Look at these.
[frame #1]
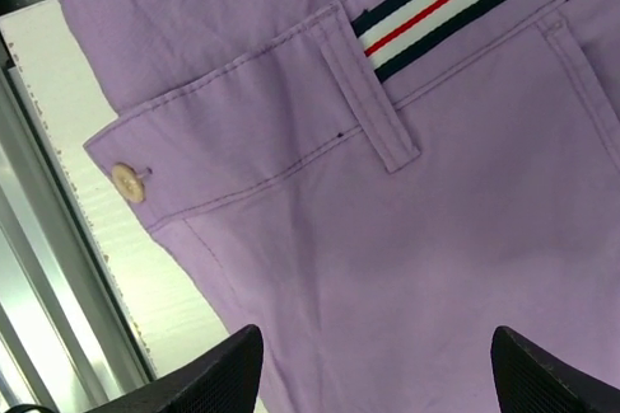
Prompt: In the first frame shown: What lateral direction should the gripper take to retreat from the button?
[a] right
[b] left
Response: [a]

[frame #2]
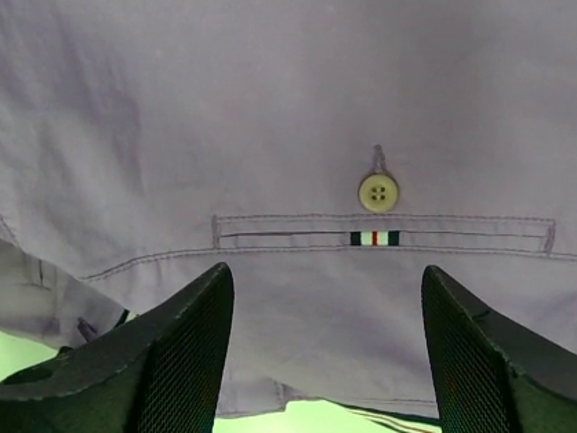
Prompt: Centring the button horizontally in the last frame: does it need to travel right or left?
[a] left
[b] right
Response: [a]

